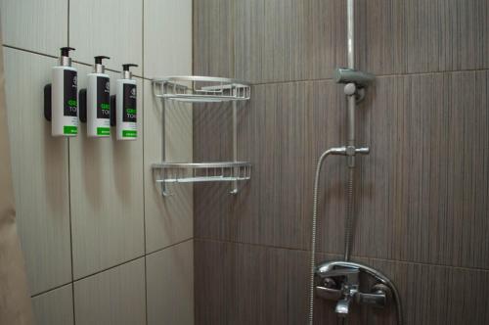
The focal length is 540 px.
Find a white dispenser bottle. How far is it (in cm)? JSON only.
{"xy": [65, 97], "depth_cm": 122.2}
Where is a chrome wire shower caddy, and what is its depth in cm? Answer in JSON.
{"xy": [200, 96], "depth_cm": 154.6}
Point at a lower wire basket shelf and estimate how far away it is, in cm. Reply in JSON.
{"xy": [201, 171], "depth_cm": 171.7}
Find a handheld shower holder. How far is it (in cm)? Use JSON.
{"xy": [353, 81], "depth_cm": 144.9}
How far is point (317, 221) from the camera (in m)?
1.591
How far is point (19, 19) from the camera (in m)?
1.198
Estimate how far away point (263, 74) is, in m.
1.649
